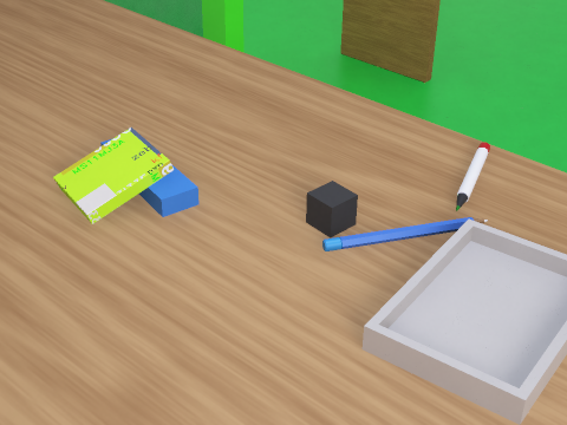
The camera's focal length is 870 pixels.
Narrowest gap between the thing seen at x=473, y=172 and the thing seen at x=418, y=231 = 0.5 inches
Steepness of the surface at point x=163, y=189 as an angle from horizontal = 0 deg
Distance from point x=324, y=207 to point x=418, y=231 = 3.1 inches
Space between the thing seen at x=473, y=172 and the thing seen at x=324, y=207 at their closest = 3.3 inches
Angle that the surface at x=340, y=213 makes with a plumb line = 0 deg
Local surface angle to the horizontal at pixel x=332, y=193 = 0 deg
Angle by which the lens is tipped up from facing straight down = 56 deg
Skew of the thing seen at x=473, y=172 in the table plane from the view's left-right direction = 68 deg
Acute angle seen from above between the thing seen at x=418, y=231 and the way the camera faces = 74 deg
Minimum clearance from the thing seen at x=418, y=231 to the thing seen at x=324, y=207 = 0.4 inches
